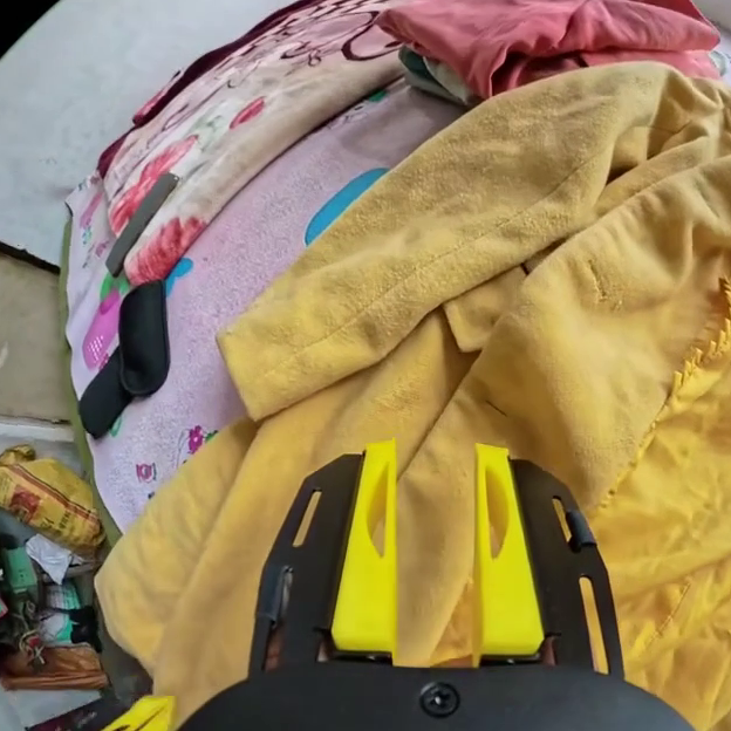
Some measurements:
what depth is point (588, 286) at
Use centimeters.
Approximately 19.2 centimeters.
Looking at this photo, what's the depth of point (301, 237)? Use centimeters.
Approximately 37.9 centimeters.
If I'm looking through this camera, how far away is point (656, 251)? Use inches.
Approximately 7.3 inches.
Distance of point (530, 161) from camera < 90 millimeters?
No.
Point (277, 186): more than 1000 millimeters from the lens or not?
No.
